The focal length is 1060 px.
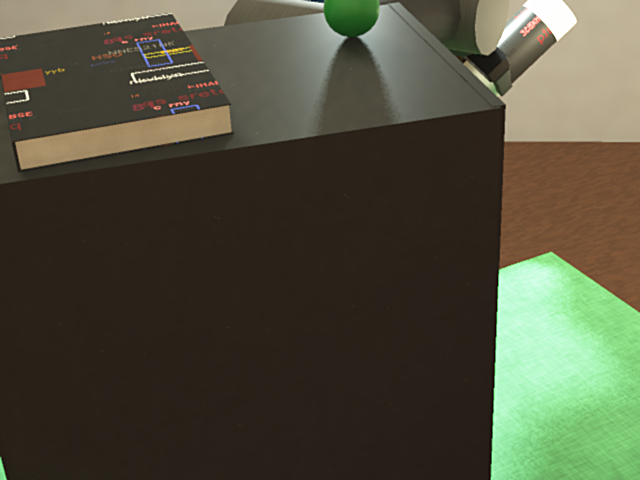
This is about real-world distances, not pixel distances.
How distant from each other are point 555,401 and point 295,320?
24.15 inches

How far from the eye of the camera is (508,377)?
143.7 cm

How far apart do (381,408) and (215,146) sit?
30.4 cm

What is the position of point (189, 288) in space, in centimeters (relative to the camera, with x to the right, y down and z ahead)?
(-10.5, 3.9, 85.1)

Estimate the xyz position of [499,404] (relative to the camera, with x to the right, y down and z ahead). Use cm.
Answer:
(23.5, 21.5, 139.0)

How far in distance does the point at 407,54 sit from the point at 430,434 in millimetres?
352

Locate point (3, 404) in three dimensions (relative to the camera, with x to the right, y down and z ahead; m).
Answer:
(-0.257, 0.134, 0.861)

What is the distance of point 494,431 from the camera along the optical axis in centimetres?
134.4

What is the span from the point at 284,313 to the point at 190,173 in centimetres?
15.5

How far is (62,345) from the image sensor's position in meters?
0.85

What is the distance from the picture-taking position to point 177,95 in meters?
0.83

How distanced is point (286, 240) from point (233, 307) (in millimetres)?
73

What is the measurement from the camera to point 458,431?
1.00m

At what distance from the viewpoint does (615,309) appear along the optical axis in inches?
61.51

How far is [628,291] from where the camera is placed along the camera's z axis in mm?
3238

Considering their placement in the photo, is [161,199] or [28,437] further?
[28,437]

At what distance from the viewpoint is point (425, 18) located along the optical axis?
1.31m

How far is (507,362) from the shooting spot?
4.810 feet

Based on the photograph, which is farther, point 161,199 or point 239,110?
point 239,110

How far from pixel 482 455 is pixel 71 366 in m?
0.41
